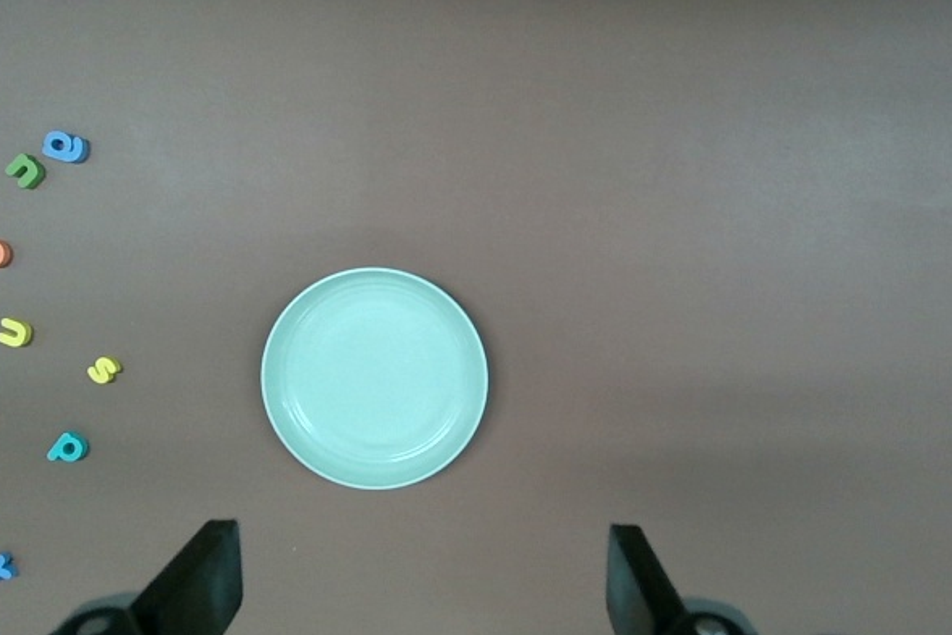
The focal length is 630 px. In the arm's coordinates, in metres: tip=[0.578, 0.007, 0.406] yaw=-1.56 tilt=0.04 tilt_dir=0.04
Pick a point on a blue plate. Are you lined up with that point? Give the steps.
Blue plate: at (375, 374)
Going straight down, the gripper lands at: (455, 345)
Gap right in the image ≈ -0.072 m
Gap up in the image ≈ -0.027 m
Image right, in the arm's axes = (cos(yaw), sin(yaw)) = (cos(-1.56), sin(-1.56)) = (0.011, -1.000)
Image up, in the arm's axes = (-sin(yaw), cos(yaw)) = (1.000, 0.011)
Move = gap right × image right + gap up × image up = -0.072 × (0.011, -1.000) + (-0.027) × (1.000, 0.011) = (-0.028, 0.072) m
Goal = tip + move = (0.578, 0.007) + (-0.028, 0.072) = (0.550, 0.079) m
Distance to move = √((-0.028)² + 0.072²) = 0.077 m
Lined up (within 0.02 m)? 0.077 ≥ 0.02, so no
